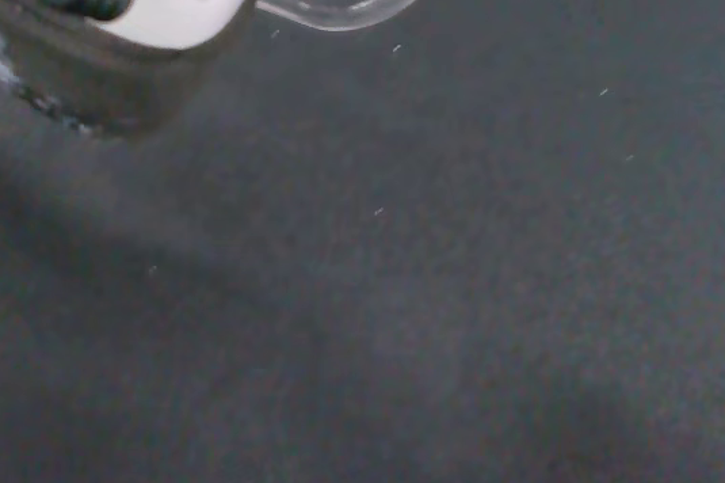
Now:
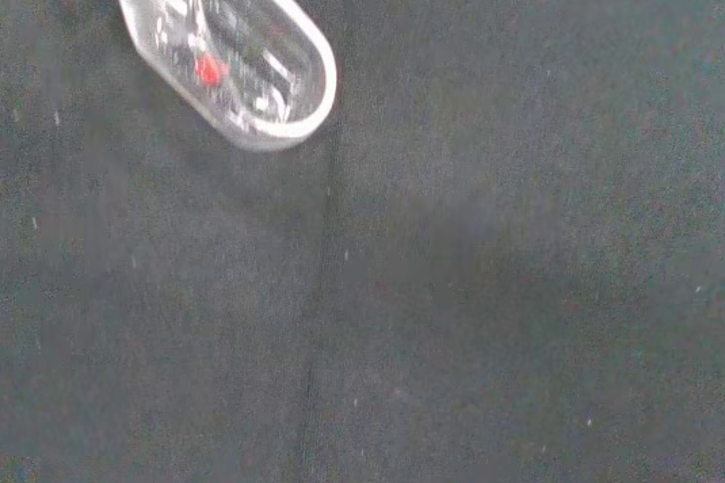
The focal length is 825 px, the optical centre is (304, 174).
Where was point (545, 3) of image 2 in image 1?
[371, 141]
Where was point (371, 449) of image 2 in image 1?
out of view
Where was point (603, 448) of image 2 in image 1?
out of view
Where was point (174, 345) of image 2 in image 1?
out of view
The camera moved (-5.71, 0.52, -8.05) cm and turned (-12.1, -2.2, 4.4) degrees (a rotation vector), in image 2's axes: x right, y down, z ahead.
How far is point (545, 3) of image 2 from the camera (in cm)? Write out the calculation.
Same point in image 1: (371, 141)
Lens distortion: small
Corrected for the turn = (371, 141) rotated by (12.1, 2.2, -4.4) degrees = (396, -45)
Disparity in x = 396 − 545 = -149 px
Pixels from centre = 396 − 304 = 92 px
Depth = (focal length × move right − pixels from centre × move ahead) / disparity = (825 × (-5.71) − 92 × (-8.05)) / (-149) = (-4710.75 − (-740.6)) / (-149) = -3970.15 / (-149) = 26.6 cm
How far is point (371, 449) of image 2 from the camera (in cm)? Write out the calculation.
Same point in image 1: out of view, so can't triangulate
Estimated depth ≈ 18.5 cm
